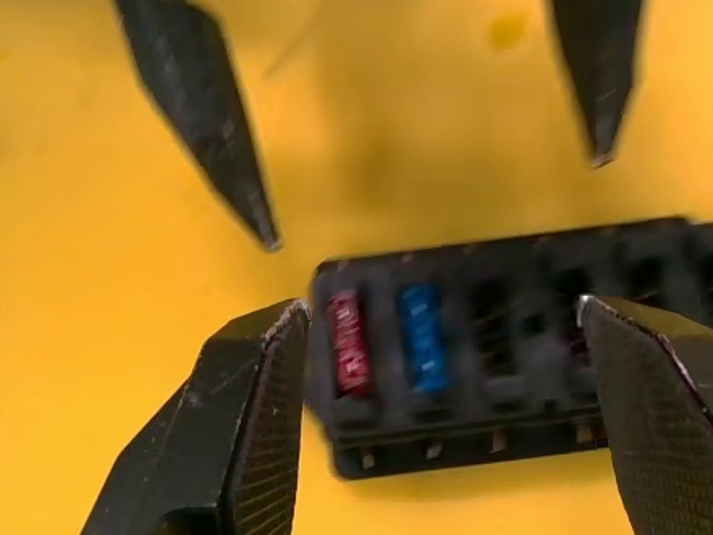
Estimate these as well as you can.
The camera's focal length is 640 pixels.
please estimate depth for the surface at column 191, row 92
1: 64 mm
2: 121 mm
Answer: 2
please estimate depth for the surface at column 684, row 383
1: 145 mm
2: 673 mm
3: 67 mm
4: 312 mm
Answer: 3
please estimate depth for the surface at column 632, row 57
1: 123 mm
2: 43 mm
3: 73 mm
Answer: 1
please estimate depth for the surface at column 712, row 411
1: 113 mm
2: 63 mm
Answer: 2
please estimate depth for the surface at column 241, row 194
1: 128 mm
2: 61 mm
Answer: 1
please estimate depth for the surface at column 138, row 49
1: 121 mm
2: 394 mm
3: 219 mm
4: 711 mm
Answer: 1
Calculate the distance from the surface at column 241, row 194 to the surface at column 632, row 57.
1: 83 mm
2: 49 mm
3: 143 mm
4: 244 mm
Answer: 1
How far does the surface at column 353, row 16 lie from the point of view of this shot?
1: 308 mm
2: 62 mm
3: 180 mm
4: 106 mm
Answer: 3
